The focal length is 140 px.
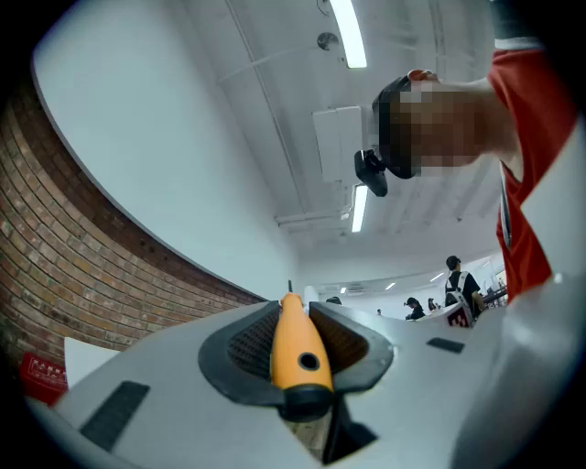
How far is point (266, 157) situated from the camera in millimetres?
1939

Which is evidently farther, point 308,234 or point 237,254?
point 308,234

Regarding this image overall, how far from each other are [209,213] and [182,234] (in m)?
0.314

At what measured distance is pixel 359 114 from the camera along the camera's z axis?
1134mm

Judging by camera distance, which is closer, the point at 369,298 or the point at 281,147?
the point at 281,147

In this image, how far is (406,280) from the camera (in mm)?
3941

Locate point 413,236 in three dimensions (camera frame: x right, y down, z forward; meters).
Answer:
(3.473, 0.057, 3.240)

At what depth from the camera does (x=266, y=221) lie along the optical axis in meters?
2.170

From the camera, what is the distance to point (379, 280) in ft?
10.320

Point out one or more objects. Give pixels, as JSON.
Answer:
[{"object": "orange handle", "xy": [296, 348]}]

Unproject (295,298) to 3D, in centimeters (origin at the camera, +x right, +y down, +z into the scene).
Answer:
(0.3, 6.0, 12.3)

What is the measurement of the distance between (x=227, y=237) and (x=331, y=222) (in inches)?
85.64

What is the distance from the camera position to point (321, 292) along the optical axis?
14.108ft

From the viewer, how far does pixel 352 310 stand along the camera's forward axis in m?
0.084

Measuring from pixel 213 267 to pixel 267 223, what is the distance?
128.0 centimetres

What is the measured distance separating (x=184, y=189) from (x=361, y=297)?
5.393 metres

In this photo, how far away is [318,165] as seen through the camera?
7.218 feet
